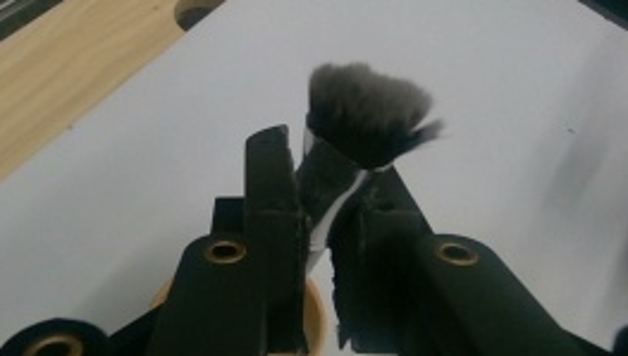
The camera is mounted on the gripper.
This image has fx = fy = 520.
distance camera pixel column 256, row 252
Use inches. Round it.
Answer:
3 inches
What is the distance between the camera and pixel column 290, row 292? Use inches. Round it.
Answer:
3 inches
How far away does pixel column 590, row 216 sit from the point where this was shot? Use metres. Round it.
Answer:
0.38 metres
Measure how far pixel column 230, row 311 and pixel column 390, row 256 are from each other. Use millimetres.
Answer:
30 millimetres
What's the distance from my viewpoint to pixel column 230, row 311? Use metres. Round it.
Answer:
0.06 metres
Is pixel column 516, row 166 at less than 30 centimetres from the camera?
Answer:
No
